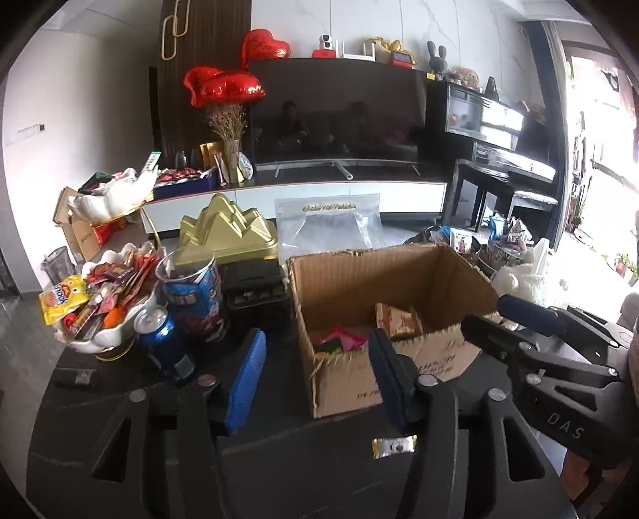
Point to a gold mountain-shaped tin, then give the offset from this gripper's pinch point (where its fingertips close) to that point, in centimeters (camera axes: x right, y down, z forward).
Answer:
(227,235), offset (-16.0, -9.9, 28.8)

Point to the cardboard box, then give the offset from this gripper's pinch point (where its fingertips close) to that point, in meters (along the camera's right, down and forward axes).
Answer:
(399, 279), offset (0.125, -0.022, 0.225)

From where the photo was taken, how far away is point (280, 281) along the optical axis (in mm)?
392

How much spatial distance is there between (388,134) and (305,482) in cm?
178.8

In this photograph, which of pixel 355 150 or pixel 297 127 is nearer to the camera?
pixel 297 127

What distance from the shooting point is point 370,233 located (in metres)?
0.496

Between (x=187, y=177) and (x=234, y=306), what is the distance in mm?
1225

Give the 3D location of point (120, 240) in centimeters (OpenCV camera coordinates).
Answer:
(-180.4, -28.5, 171.6)

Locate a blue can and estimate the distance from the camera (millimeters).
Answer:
(160,339), 260 millimeters

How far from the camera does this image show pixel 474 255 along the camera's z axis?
46.8 cm

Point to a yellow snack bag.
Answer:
(64, 299)

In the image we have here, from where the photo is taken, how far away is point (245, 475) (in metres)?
0.208

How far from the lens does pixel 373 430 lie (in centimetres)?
26.0

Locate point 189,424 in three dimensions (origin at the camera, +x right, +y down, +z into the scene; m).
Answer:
(-0.037, 0.044, 0.054)

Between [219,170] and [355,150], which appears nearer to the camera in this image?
[219,170]

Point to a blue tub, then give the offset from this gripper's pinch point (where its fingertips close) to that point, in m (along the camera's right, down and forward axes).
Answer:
(195, 296), offset (-0.171, 0.000, 0.186)

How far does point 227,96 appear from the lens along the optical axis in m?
0.977

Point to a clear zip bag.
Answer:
(327, 227)

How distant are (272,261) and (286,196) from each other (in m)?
0.979

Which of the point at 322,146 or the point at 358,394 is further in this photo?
the point at 322,146

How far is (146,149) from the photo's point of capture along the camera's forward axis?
253.1 centimetres

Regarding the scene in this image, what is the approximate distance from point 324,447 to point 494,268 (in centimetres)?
57.4

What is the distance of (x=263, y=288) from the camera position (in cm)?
38.7
